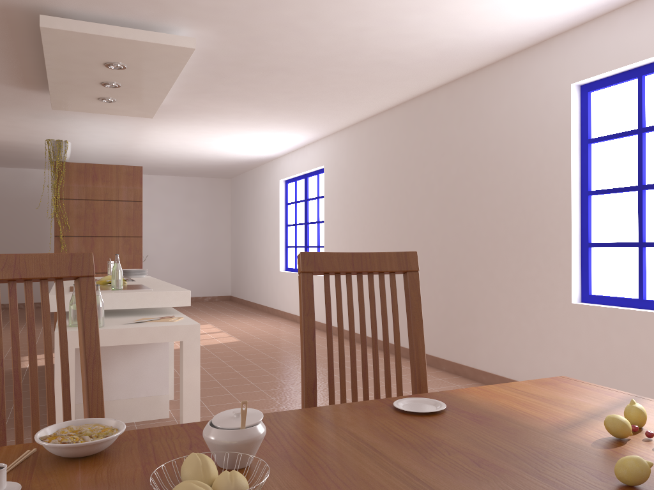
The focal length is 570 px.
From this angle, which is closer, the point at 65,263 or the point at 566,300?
the point at 65,263

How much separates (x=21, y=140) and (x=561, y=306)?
691cm

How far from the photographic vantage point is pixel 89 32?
3.39 m

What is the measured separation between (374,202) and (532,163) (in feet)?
7.55

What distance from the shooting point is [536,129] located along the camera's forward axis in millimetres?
3969

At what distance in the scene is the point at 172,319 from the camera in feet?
11.0

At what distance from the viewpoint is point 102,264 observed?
20.4ft

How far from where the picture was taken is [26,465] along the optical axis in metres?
0.86

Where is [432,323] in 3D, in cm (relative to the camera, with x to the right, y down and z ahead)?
(95, 71, 512)

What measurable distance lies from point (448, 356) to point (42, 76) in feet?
13.6

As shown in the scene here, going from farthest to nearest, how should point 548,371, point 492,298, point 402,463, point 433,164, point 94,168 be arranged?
1. point 94,168
2. point 433,164
3. point 492,298
4. point 548,371
5. point 402,463

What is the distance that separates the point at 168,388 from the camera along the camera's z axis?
11.7 feet

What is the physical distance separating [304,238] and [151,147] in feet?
8.27

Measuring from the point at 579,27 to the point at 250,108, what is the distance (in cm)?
323

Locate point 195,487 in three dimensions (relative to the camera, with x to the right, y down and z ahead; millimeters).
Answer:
(-162, 300, 698)

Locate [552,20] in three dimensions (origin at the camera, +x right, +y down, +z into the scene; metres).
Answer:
(1.41, -1.41, 3.54)

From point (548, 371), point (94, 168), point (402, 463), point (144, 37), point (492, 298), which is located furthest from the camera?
point (94, 168)

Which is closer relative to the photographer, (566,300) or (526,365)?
(566,300)

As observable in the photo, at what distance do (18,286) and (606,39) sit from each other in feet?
32.6

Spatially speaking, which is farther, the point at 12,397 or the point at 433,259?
the point at 433,259

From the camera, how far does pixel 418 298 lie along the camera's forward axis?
153 cm

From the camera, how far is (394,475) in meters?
0.82

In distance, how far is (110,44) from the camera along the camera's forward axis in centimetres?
358
